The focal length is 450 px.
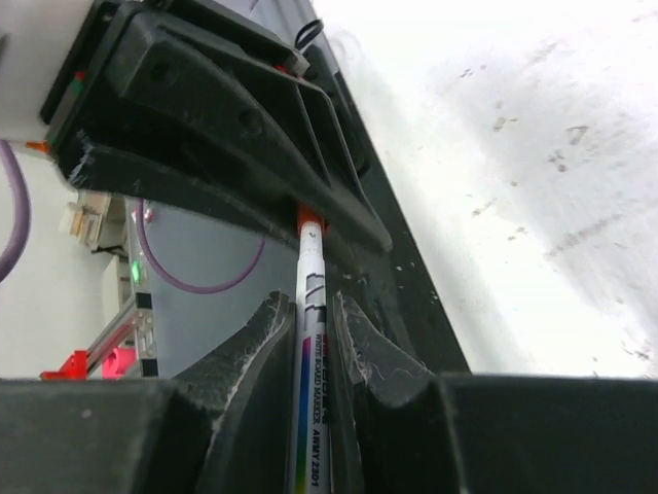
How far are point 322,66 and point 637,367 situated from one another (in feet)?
1.389

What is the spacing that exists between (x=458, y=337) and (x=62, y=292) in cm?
247.5

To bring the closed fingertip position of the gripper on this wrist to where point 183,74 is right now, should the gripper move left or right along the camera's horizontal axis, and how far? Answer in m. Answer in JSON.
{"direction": "left", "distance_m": 0.038}

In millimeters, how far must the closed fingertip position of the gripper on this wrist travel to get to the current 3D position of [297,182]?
47

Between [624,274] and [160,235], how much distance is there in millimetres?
710

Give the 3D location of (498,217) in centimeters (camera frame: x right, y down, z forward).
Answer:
(12.8, -2.2, 34.1)

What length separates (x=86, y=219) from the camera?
2.451 m

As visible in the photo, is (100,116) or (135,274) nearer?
(100,116)

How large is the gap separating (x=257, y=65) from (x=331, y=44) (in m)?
0.402

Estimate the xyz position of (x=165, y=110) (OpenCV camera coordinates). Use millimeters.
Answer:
(-52, -43, 139)

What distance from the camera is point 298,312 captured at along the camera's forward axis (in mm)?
138

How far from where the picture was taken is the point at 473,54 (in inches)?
14.98

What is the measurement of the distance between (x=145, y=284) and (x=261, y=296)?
357 millimetres

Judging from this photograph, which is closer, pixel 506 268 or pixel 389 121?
pixel 506 268

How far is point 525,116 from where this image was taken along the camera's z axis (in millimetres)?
338

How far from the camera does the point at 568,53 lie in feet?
1.056

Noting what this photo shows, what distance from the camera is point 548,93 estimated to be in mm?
328

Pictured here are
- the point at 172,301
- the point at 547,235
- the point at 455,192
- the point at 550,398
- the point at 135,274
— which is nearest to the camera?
the point at 550,398

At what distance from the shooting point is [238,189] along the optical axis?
0.175 meters

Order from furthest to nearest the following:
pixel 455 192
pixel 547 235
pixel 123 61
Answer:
pixel 455 192 → pixel 547 235 → pixel 123 61

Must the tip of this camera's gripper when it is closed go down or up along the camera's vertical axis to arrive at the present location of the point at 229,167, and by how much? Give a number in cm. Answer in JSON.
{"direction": "up", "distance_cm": 5.0}

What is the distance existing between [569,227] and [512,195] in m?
0.048

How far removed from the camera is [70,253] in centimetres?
244.2

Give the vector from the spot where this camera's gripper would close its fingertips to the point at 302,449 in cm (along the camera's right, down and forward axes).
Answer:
(0.0, 3.0, -4.4)

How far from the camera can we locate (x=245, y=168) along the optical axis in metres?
0.183

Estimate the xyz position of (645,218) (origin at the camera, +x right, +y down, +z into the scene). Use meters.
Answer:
(0.192, -0.017, 0.272)

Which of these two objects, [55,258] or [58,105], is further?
[55,258]
